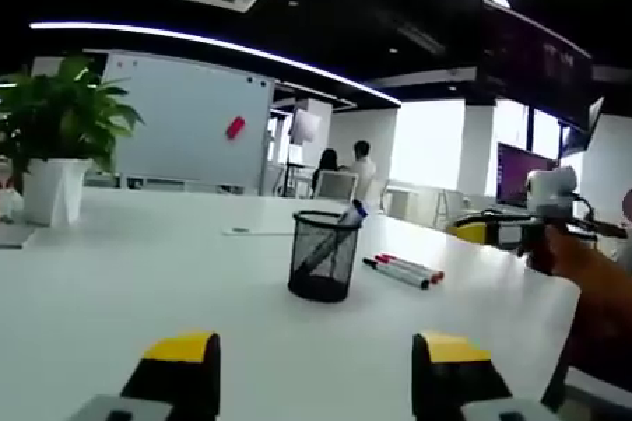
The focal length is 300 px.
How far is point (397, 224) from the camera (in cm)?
100.3
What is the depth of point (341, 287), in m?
0.359
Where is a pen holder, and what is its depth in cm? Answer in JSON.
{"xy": [325, 242], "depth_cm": 34.1}
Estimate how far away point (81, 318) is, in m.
0.207
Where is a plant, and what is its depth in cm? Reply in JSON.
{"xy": [67, 113], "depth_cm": 35.7}
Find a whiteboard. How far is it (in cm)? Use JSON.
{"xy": [188, 102], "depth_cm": 127.4}
